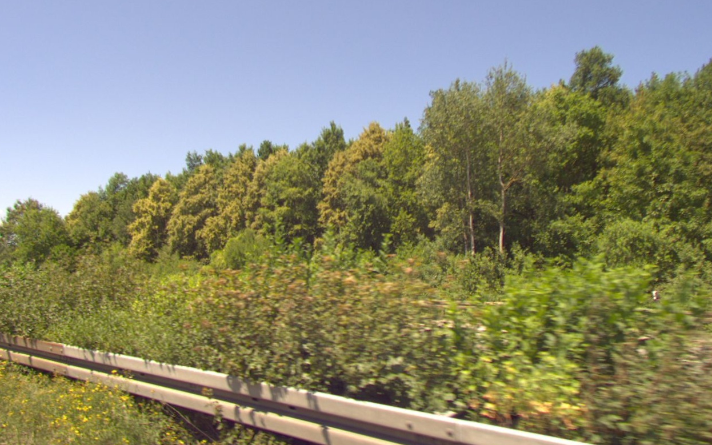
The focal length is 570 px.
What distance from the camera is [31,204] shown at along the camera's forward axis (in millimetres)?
68703

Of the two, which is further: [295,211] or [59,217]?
[59,217]

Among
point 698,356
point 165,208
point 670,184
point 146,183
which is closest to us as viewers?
point 698,356

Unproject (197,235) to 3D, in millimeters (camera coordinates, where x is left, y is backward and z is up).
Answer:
(15871, -55586, -1207)

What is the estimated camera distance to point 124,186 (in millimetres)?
72908

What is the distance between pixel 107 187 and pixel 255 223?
110 feet

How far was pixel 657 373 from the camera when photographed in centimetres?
268

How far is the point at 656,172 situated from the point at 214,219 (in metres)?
38.2

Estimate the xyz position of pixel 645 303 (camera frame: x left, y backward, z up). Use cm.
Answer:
(-148, -307, -41)

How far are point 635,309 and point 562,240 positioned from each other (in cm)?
3515

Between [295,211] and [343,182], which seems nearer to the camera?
[343,182]

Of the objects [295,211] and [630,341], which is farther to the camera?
[295,211]

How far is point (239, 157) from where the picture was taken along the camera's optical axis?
5869 cm

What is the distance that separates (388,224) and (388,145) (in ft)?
19.2

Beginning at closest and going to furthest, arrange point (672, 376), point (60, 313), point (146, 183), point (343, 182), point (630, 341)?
1. point (672, 376)
2. point (630, 341)
3. point (60, 313)
4. point (343, 182)
5. point (146, 183)

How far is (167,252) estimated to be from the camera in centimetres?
5782

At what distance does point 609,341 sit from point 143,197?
238 feet

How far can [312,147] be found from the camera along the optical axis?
166 ft

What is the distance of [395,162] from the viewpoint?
138ft

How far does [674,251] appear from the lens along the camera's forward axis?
25261mm

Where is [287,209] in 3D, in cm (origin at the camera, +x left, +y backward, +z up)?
(578, -4674, 107)

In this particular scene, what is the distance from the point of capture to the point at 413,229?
4205 centimetres

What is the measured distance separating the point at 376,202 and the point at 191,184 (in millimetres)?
25339
